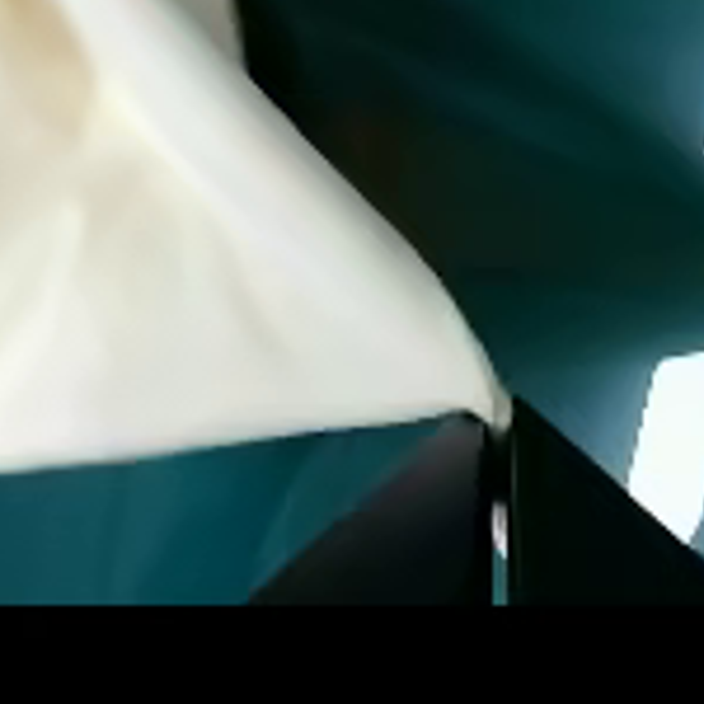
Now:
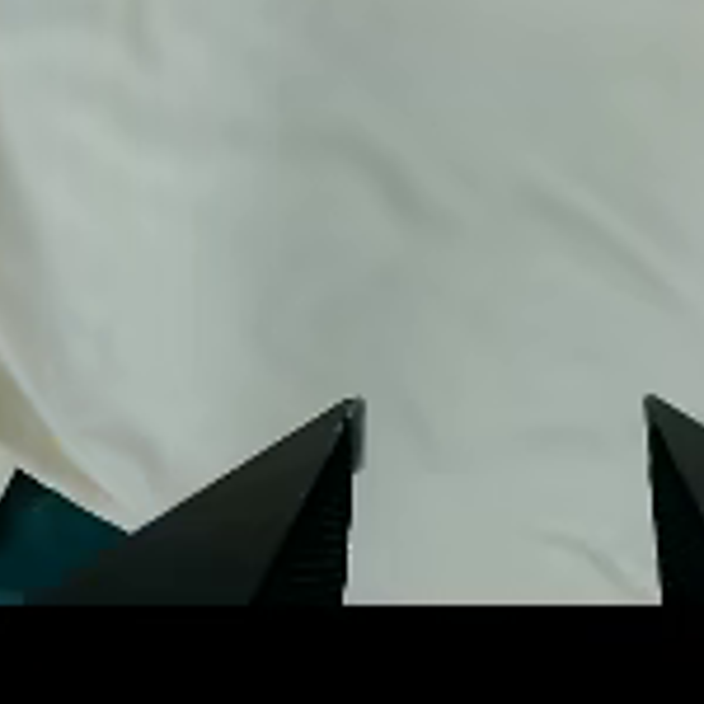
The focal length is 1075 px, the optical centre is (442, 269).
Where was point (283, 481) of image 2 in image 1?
on the gripper
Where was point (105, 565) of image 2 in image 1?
on the gripper
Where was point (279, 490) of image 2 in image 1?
on the gripper
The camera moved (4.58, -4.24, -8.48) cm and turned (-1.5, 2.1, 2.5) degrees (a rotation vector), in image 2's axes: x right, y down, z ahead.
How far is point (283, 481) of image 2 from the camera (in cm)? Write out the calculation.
In image 1: it moves with the camera, so can't triangulate
Depth by eye ~ 13.2 cm
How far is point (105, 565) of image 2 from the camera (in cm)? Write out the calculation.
In image 1: it moves with the camera, so can't triangulate
Depth by eye ~ 10.9 cm
